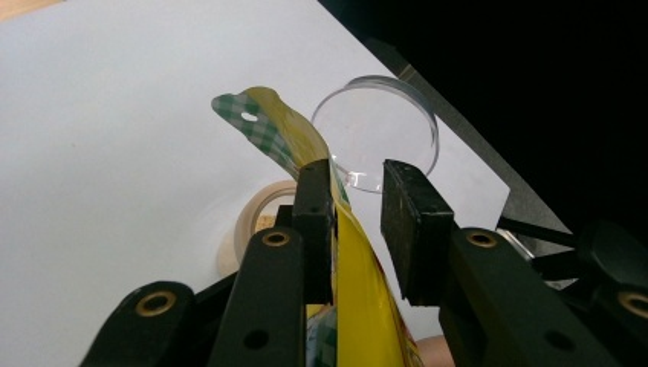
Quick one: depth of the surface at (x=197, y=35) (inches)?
13.9 in
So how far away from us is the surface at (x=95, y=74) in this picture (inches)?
11.6 in
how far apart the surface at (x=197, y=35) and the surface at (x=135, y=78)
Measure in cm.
8.6 cm
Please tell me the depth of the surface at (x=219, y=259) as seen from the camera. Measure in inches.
11.0 in
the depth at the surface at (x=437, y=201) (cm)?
8.3 cm
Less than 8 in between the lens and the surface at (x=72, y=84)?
no
